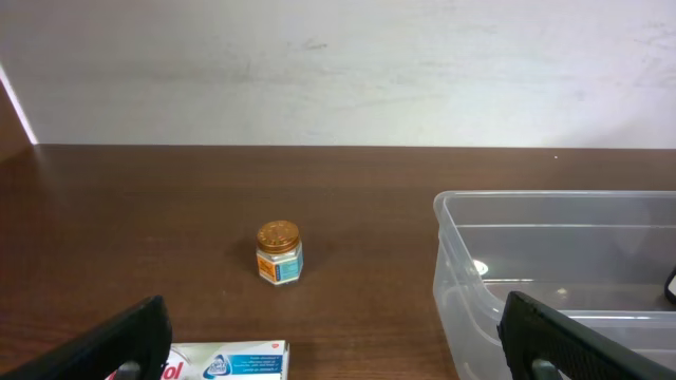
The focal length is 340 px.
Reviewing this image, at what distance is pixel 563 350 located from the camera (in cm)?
7.0

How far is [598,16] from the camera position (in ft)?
1.750

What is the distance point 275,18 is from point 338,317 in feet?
1.502

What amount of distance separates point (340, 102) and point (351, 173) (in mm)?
140

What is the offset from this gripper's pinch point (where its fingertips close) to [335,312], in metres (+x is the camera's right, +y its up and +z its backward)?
(-0.003, -0.076, -0.213)

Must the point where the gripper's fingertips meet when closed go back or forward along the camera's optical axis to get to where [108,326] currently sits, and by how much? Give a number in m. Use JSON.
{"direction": "back", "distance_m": 0.022}

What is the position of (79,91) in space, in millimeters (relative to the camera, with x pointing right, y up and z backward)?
(-449, 172, -585)

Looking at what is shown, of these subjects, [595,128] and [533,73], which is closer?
[533,73]

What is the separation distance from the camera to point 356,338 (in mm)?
286

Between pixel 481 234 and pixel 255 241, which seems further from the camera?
pixel 255 241

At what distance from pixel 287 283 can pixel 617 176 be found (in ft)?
1.804

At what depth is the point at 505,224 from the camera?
301 millimetres

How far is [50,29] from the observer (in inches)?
21.16

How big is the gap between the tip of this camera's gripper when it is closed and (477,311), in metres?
0.152

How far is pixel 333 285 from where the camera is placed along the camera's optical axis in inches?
13.26

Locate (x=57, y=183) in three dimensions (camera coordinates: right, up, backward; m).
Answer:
(-0.421, 0.012, -0.506)

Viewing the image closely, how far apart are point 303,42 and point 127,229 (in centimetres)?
37.6

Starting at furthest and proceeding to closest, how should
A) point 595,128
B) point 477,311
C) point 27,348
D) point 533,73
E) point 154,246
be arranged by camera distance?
point 595,128, point 533,73, point 154,246, point 27,348, point 477,311

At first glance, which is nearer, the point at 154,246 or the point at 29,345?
the point at 29,345

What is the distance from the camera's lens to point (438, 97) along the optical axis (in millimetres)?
597

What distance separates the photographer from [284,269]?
12.84 inches

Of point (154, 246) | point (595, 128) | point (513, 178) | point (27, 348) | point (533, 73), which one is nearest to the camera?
point (27, 348)

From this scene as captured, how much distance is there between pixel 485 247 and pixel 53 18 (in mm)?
698

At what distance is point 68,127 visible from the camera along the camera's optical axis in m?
0.617

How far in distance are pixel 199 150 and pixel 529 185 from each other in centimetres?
55.4

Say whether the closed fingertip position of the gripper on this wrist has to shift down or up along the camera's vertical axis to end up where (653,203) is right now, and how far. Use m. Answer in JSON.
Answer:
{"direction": "up", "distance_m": 0.023}

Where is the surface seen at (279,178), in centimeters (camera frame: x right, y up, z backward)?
(-9.2, 1.8, -52.5)
